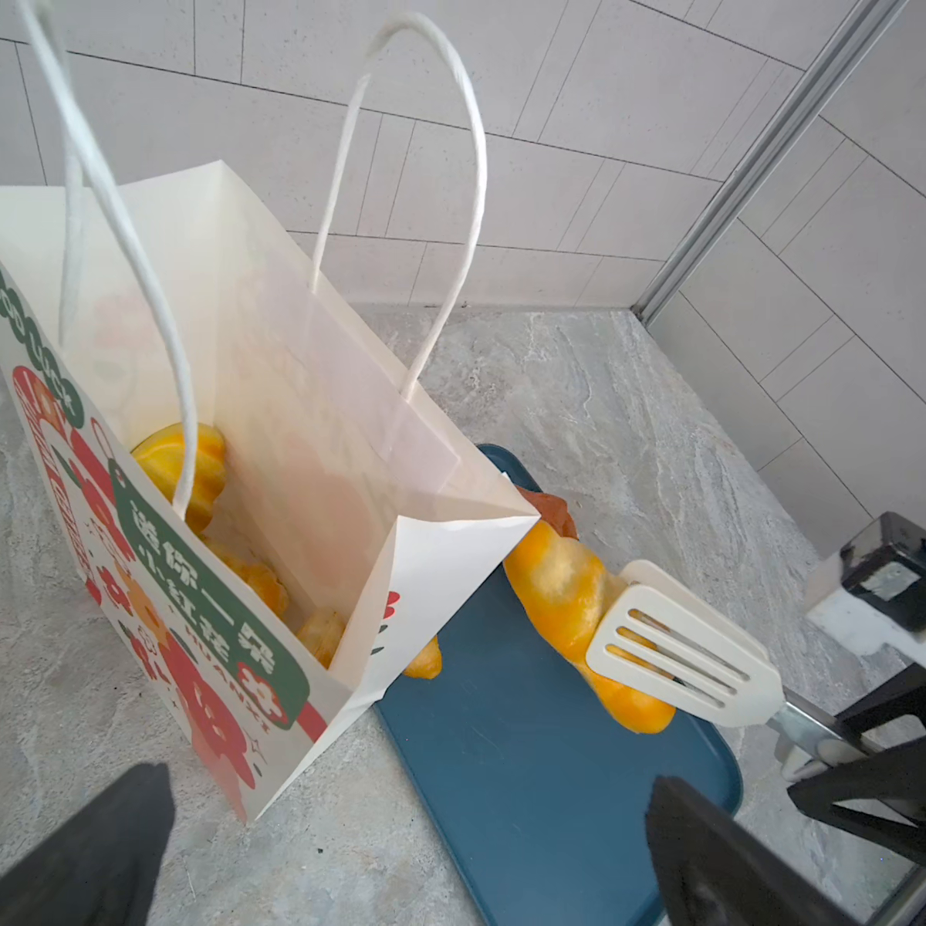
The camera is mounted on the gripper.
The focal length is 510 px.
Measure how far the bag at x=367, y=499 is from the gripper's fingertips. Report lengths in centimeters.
18.7
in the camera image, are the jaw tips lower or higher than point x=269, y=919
higher
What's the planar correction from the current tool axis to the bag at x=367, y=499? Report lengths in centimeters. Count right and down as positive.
(-2.0, 3.8)
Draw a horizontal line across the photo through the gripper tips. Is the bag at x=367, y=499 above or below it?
above
